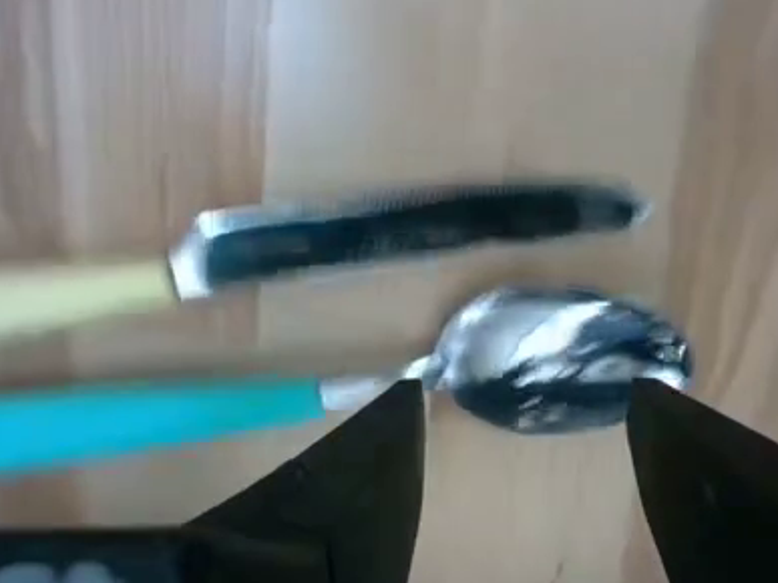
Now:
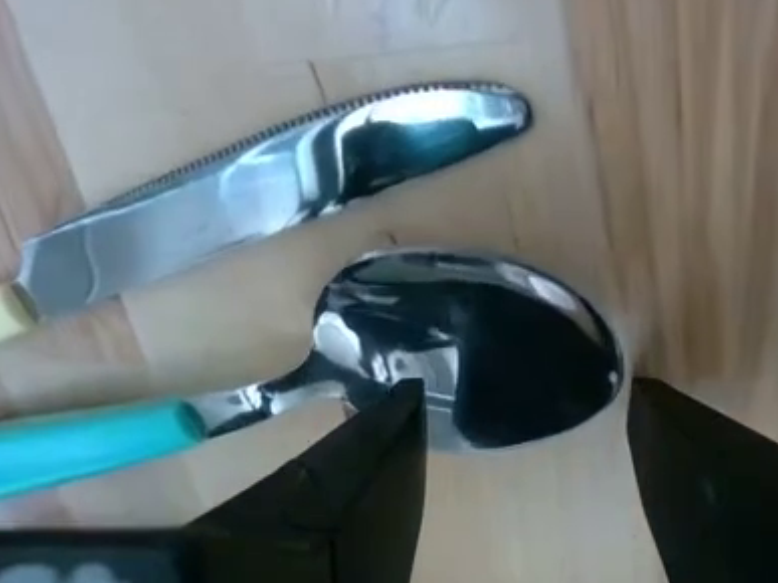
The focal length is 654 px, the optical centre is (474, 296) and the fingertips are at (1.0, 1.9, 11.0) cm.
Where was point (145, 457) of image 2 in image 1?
[240, 430]
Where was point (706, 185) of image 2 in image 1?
[728, 274]
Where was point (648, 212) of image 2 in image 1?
[692, 284]
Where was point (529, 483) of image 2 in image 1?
[560, 470]
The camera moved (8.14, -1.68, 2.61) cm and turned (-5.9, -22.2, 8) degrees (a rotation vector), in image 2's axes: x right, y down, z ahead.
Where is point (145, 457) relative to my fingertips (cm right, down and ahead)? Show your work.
Same point in image 1: (240, 430)
Lens distortion: small
Without the rotation = (240, 430) rotated by (5.9, 22.2, -8) degrees = (518, 367)
Parallax in x = 518 - 145 = 373 px
Pixels from centre = 518 - 474 = 44 px
Depth = (focal length × move right - pixels from centre × move ahead) / parallax = (654 × 8.14 - 44 × 2.61) / 373 = (5323.56 - 114.84) / 373 = 5208.72 / 373 = 14.0 cm
Right of the camera = (x - centre x) × depth / focal length = (145 - 474) × 14.0 / 654 = -7.0 cm
Down from the camera = (y - centre y) × depth / focal length = (457 - 296) × 14.0 / 654 = 3.4 cm
From the fingertips = (right, down, depth) - fingertips = (-7.0, 3.4, 14.0) - (1.0, 1.9, 11.0) = (-8.0, 1.5, 3.0) cm
Would the fingertips close on that exact spot? no
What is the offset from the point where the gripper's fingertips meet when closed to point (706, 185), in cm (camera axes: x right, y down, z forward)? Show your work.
Same point in image 1: (728, 274)
Lens distortion: small
Without the rotation = (728, 274) rotated by (5.9, 22.2, -8) degrees = (1085, 122)
Parallax in x = 1085 - 706 = 379 px
Pixels from centre = 1085 - 474 = 611 px
Depth = (focal length × move right - pixels from centre × move ahead) / parallax = (654 × 8.14 - 611 × 2.61) / 379 = (5323.56 - 1594.71) / 379 = 3728.85 / 379 = 9.8 cm
Right of the camera = (x - centre x) × depth / focal length = (706 - 474) × 9.8 / 654 = 3.5 cm
Down from the camera = (y - centre y) × depth / focal length = (185 - 296) × 9.8 / 654 = -1.7 cm
From the fingertips = (right, down, depth) - fingertips = (3.5, -1.7, 9.8) - (1.0, 1.9, 11.0) = (2.5, -3.6, -1.2) cm
Would the fingertips close on that exact spot? no
